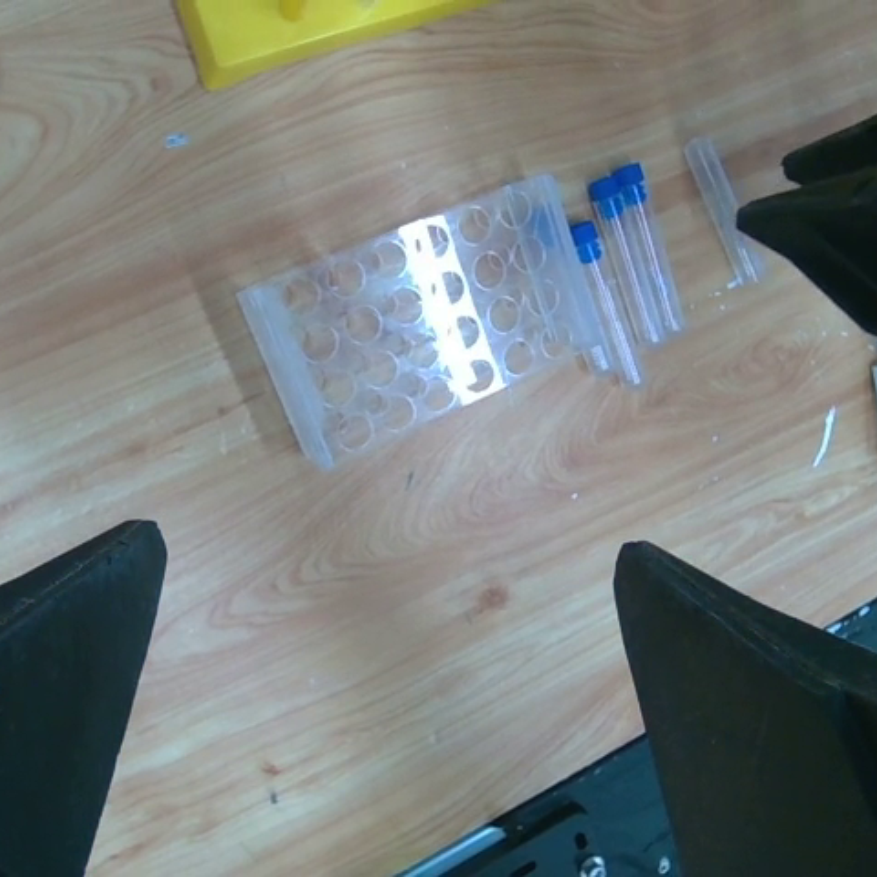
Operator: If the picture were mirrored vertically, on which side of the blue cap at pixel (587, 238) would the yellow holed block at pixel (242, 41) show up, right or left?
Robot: left
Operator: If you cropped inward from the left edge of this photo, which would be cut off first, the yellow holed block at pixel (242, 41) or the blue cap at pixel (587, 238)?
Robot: the yellow holed block
